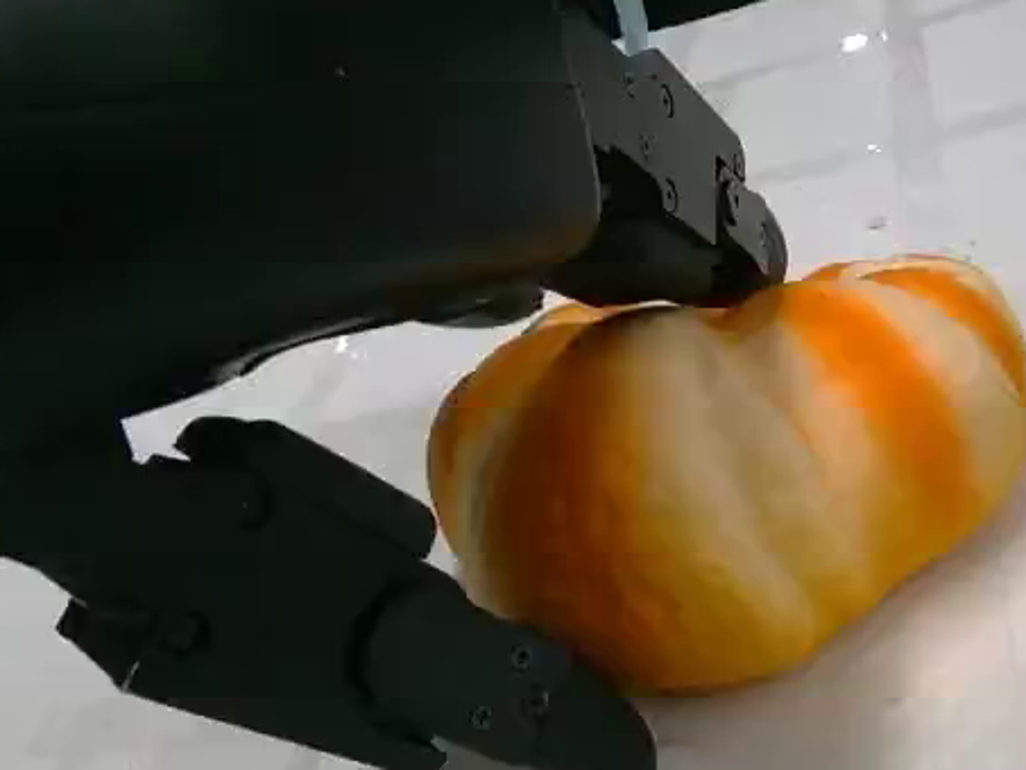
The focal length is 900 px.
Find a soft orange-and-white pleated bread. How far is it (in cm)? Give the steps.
Position in the image: (680, 490)
Edges: (712, 311), (767, 674)
Span in pixels = √((767 - 712)² + (674 - 311)²) = 367 px
Real span ≈ 5.6 cm
Distance from the camera = focal length · real span / span in pixels = 900 · 5.6 / 367 = 13.7 cm
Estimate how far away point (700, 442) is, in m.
0.128
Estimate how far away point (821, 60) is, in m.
0.327
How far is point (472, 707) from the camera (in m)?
0.102
